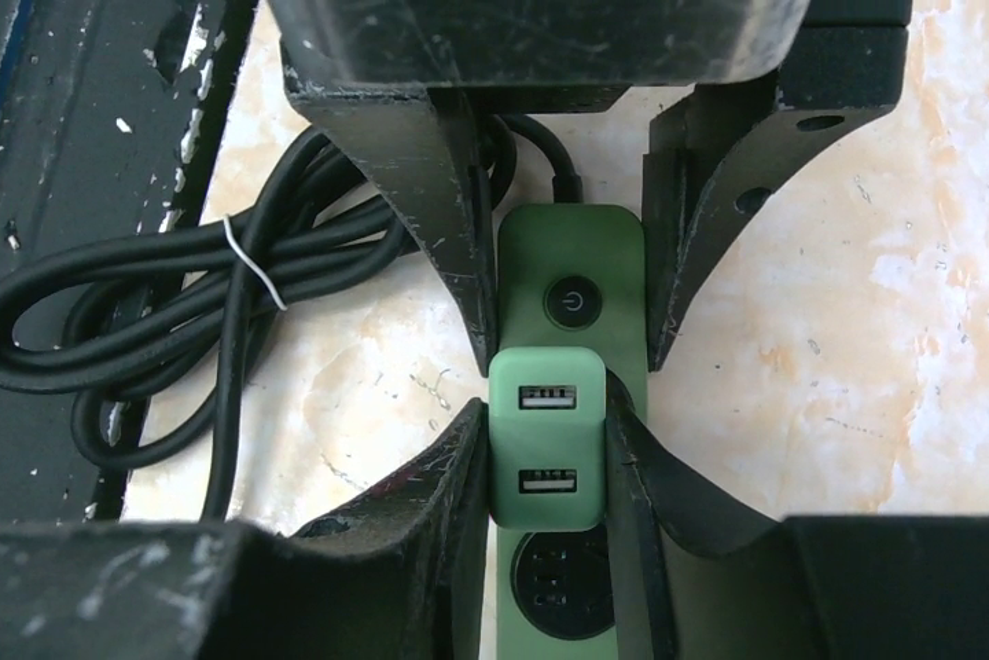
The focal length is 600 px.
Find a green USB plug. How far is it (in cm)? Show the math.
Position in the image: (547, 381)
Opposite edges: (547, 347), (547, 531)
Apparent size = 531 - 347 = 184 px
Physical size ≈ 3.9 cm
Distance = focal length · physical size / apparent size = 600 · 3.9 / 184 = 12.7 cm
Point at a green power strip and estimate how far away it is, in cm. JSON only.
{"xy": [572, 285], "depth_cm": 17.9}
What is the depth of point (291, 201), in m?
0.19
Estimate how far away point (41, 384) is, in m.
0.17
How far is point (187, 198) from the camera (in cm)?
20.2
